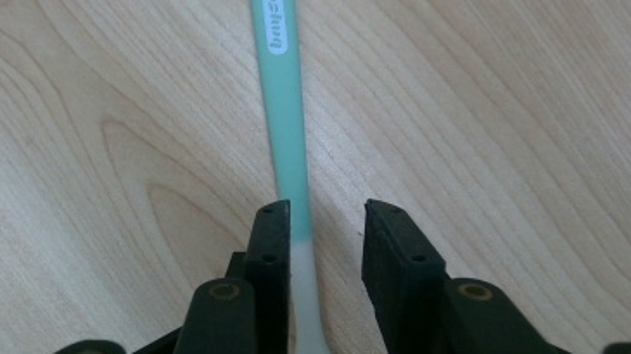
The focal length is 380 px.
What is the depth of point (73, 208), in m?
0.13
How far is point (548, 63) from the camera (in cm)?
13.8
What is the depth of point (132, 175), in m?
0.13
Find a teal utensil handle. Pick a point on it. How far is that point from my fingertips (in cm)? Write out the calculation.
Where the fingertips would meet: at (326, 228), depth ≈ 11.2 cm
Teal utensil handle: at (282, 90), depth ≈ 12.8 cm
Forward = object depth − fingertip depth = 12.8 − 11.2 = 1.6 cm
Right of the fingertips ≈ -1.4 cm
Down from the fingertips ≈ -4.6 cm
Distance = √(forward² + right² + down²) = √(1.6² + (-1.4)² + (-4.6)²) = 5.1 cm
